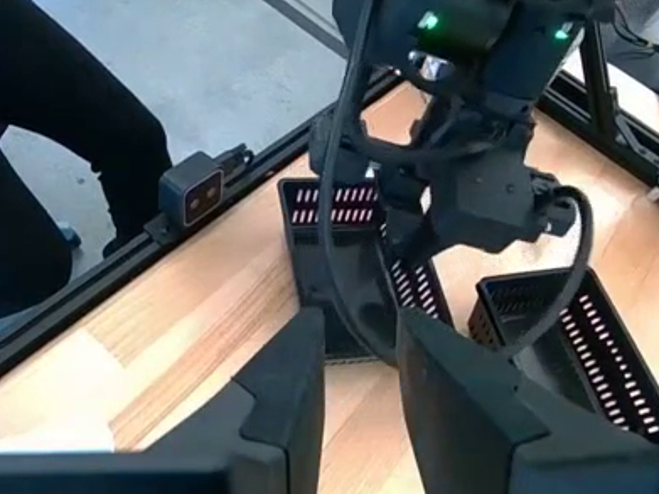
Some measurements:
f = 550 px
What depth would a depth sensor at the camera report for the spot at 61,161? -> 135.7 cm
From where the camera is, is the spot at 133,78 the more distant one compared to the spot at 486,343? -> Yes
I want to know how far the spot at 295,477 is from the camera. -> 6.5 cm
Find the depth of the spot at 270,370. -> 7.7 cm
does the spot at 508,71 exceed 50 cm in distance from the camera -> No
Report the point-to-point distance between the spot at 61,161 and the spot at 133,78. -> 43.4 cm
